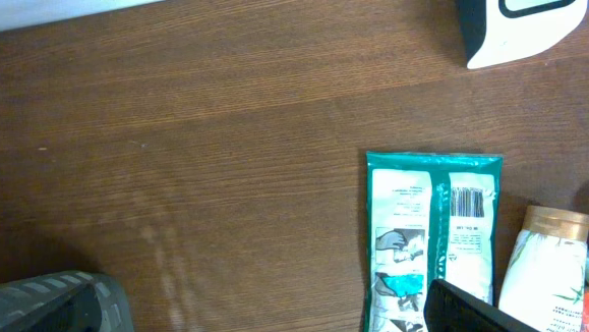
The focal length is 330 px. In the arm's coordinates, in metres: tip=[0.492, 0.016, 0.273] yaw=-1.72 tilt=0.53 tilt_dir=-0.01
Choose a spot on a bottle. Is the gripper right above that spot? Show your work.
Bottle: pixel (542, 293)
Going straight down, the gripper lands at: (282, 229)
Offset right in the image: about 0.255 m
Offset up in the image: about -0.055 m
Image right, in the arm's axes = (cos(yaw), sin(yaw)) = (cos(-1.72), sin(-1.72)) = (-0.149, -0.989)
Image up, in the arm's axes = (-sin(yaw), cos(yaw)) = (0.989, -0.149)
Move = offset right * image right + offset up * image up = 0.255 * (-0.149, -0.989) + (-0.055) * (0.989, -0.149) = (-0.092, -0.244) m
New position = tip + move = (0.492, 0.016) + (-0.092, -0.244) = (0.400, -0.228) m
Distance to move = sqrt((-0.092)^2 + (-0.244)^2) = 0.261 m
Lined up (within 0.02 m)? 0.261 >= 0.02, so no
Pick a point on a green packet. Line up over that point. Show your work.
Green packet: pixel (433, 191)
Going straight down, the gripper lands at: (282, 229)
Offset right in the image: about 0.159 m
Offset up in the image: about 0.044 m
Image right, in the arm's axes = (cos(yaw), sin(yaw)) = (cos(-1.72), sin(-1.72)) = (-0.149, -0.989)
Image up, in the arm's axes = (-sin(yaw), cos(yaw)) = (0.989, -0.149)
Move = offset right * image right + offset up * image up = 0.159 * (-0.149, -0.989) + 0.044 * (0.989, -0.149) = (0.020, -0.164) m
New position = tip + move = (0.492, 0.016) + (0.020, -0.164) = (0.512, -0.148) m
Distance to move = sqrt(0.020^2 + (-0.164)^2) = 0.165 m
Lined up to begin with (within 0.02 m)? 0.165 >= 0.02, so no
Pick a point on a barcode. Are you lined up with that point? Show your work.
Barcode: pixel (465, 197)
Going straight down, the gripper lands at: (282, 229)
Offset right in the image: about 0.191 m
Offset up in the image: about 0.039 m
Image right, in the arm's axes = (cos(yaw), sin(yaw)) = (cos(-1.72), sin(-1.72)) = (-0.149, -0.989)
Image up, in the arm's axes = (-sin(yaw), cos(yaw)) = (0.989, -0.149)
Move = offset right * image right + offset up * image up = 0.191 * (-0.149, -0.989) + 0.039 * (0.989, -0.149) = (0.010, -0.195) m
New position = tip + move = (0.492, 0.016) + (0.010, -0.195) = (0.502, -0.179) m
Distance to move = sqrt(0.010^2 + (-0.195)^2) = 0.195 m
Lined up (within 0.02 m)? 0.195 >= 0.02, so no
